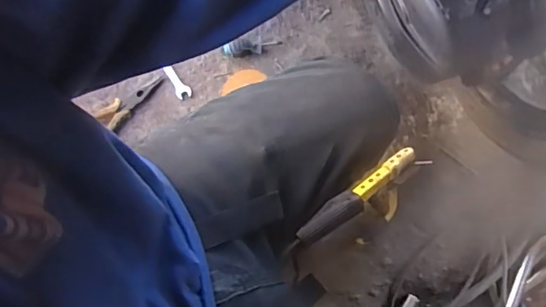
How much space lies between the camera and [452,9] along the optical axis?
52.4cm

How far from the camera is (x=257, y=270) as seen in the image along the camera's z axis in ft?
1.763

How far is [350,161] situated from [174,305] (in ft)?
0.799

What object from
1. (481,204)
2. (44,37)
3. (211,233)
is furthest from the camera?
(481,204)

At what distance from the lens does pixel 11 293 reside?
262mm

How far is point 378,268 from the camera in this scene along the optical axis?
2.737ft

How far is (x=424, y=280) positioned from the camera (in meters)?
0.844

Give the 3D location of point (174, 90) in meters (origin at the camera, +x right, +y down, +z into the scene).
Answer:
(-0.173, -0.111, 0.876)

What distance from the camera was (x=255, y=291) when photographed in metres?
0.534

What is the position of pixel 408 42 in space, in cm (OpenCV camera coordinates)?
(16.1, -13.1, 59.3)

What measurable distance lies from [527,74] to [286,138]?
57.9cm

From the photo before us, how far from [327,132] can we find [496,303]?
0.526m

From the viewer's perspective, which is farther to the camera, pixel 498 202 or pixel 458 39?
pixel 498 202

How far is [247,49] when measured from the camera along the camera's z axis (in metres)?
0.866

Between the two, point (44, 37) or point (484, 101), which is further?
point (484, 101)

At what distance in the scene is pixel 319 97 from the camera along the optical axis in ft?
1.785

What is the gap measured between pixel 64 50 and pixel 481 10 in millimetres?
449

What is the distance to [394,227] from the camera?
0.834 m

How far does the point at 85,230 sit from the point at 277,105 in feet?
0.878

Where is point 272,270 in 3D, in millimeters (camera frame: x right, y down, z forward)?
(0, 131, 560)

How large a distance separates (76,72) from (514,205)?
799 mm

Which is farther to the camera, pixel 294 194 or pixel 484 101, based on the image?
pixel 484 101

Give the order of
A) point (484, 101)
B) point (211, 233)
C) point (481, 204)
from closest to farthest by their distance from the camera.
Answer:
point (211, 233) → point (484, 101) → point (481, 204)
